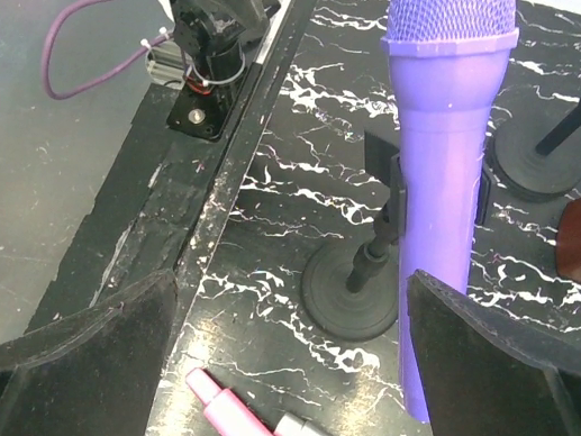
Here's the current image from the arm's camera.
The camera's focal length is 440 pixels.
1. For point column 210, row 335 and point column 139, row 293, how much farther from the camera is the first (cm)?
Measured from the camera, point column 210, row 335 sits behind point column 139, row 293 by 33.5 centimetres.
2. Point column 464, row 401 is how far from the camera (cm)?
From the viewpoint of this photo, point column 464, row 401 is 9.8 centimetres away.
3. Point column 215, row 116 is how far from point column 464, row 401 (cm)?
A string stretched from point column 464, row 401 to point column 215, row 116 would measure 49.0 centimetres.
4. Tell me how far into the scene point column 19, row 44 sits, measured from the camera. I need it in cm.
In this image, the depth of point column 19, row 44 is roughly 59.3 centimetres.
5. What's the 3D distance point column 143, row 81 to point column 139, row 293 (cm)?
The estimated distance from point column 139, row 293 to point column 143, row 81 is 51.2 centimetres.
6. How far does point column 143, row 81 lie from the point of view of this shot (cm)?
From the lens, point column 143, row 81 is about 56.7 centimetres away.
